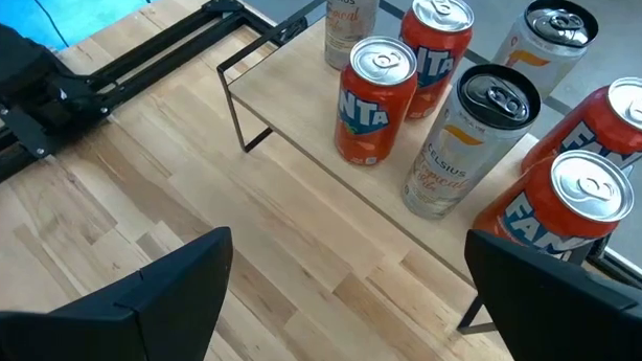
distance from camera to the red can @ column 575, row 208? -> Approximately 218 millimetres.
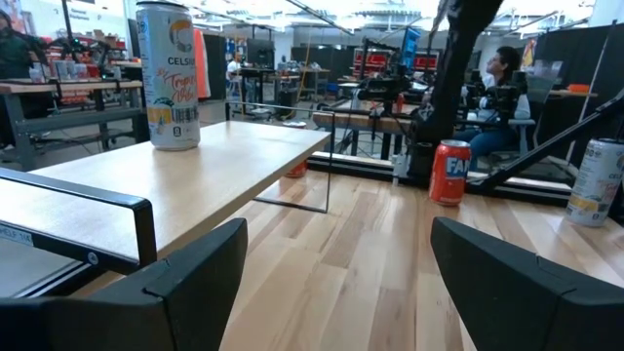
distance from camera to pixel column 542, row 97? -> Approximately 3318 millimetres.
